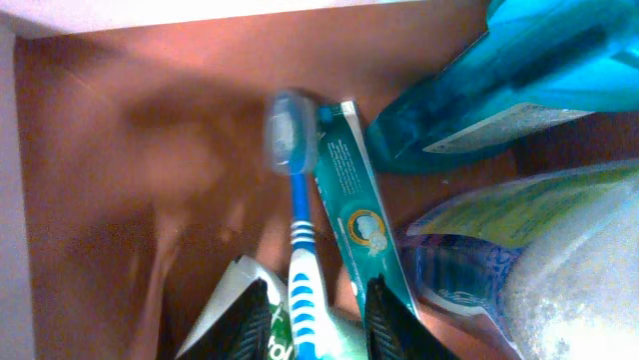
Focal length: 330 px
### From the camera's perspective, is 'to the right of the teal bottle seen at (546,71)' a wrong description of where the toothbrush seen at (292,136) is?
yes

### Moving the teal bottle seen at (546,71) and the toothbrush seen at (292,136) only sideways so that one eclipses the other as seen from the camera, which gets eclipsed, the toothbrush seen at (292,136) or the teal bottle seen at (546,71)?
the toothbrush

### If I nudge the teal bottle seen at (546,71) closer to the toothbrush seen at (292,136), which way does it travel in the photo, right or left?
left

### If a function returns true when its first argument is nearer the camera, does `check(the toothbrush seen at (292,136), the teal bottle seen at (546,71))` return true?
no

